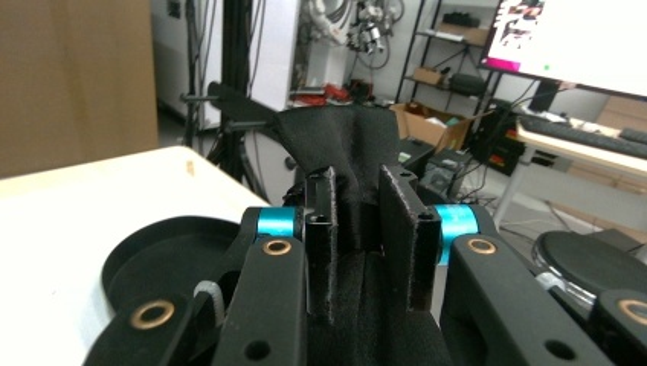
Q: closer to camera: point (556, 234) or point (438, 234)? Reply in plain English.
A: Point (438, 234) is nearer the lens.
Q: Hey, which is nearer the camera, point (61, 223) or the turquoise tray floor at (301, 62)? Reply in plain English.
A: I'd need a view that shows the turquoise tray floor, and this one doesn't.
